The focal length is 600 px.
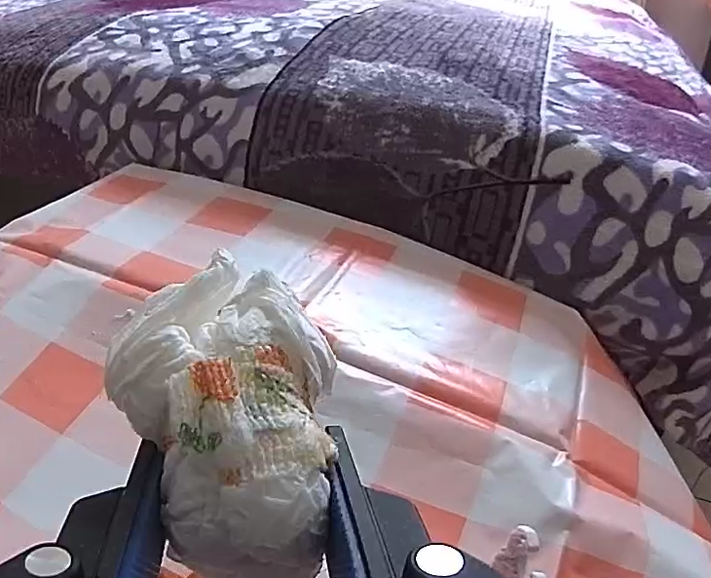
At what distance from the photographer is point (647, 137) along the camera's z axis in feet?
1.772

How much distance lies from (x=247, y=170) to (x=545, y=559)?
1.412 ft

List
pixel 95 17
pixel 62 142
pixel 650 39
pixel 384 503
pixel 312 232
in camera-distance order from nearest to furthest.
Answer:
pixel 384 503, pixel 312 232, pixel 62 142, pixel 95 17, pixel 650 39

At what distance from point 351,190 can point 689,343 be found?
1.087 ft

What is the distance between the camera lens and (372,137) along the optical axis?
1.711 feet

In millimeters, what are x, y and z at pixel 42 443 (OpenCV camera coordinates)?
(-177, 89, 302)

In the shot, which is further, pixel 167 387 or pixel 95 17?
pixel 95 17

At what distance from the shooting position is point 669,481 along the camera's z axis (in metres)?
0.363

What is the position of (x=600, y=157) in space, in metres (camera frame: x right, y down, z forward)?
(0.218, -0.113, 0.488)

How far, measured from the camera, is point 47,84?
0.604 metres

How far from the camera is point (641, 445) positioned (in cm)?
38.0

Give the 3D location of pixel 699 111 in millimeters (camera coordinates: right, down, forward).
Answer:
(447, -220, 649)

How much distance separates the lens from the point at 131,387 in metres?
0.102

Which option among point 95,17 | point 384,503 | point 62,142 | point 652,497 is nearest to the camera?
point 384,503

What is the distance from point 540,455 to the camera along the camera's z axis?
1.097 feet

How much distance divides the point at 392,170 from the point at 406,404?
0.242 meters

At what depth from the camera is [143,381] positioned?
0.102 m

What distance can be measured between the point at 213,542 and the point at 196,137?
1.751 feet

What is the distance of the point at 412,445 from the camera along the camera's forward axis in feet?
1.094

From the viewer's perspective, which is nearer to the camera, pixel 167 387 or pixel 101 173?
pixel 167 387

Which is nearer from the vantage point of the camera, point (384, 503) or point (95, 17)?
point (384, 503)

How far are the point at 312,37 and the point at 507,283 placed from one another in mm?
350

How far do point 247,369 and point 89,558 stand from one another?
4.2cm
